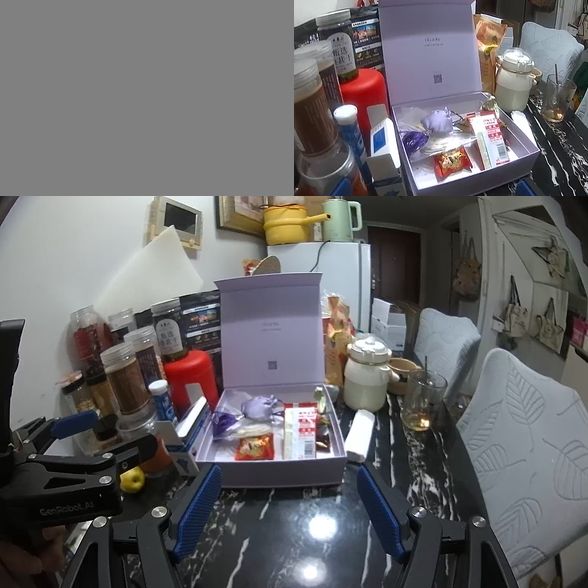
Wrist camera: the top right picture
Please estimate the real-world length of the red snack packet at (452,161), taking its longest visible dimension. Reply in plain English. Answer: My estimate is 6.3 centimetres.
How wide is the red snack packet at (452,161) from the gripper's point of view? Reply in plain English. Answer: About 3.9 centimetres, judging by the image.
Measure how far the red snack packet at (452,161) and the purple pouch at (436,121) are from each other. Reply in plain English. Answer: Approximately 8.2 centimetres.
